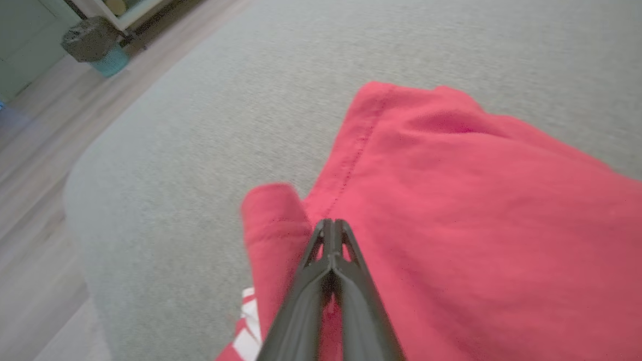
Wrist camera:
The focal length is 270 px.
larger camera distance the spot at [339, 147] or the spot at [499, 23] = spot at [499, 23]
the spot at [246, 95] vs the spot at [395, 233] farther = spot at [246, 95]
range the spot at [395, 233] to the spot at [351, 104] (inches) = 4
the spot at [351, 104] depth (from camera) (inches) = 8
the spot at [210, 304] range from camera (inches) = 6
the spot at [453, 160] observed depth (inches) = 6
